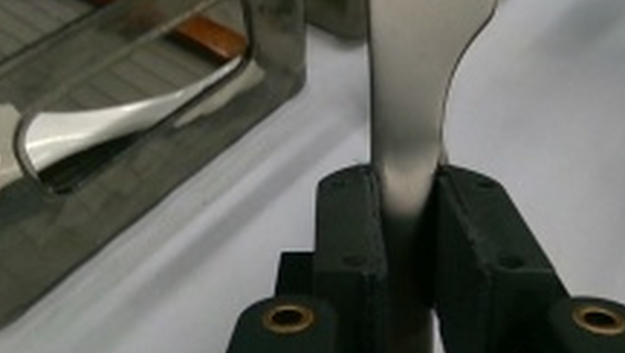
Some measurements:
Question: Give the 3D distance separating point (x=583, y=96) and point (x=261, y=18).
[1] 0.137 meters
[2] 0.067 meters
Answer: 1

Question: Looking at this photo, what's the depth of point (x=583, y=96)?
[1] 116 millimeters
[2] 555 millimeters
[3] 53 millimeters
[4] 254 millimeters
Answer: 4

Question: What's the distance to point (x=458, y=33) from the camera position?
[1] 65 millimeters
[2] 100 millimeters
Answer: 2

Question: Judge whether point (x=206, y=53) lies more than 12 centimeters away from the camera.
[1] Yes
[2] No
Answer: 1

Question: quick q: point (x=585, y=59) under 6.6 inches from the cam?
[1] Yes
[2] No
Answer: 2

